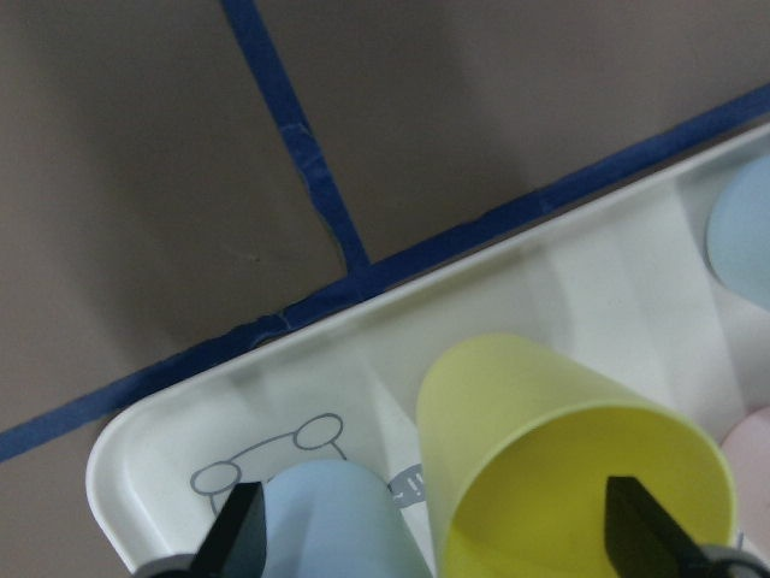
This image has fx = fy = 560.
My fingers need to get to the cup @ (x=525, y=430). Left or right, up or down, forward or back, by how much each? That's 2.0cm right, 2.7cm up and 2.5cm back.
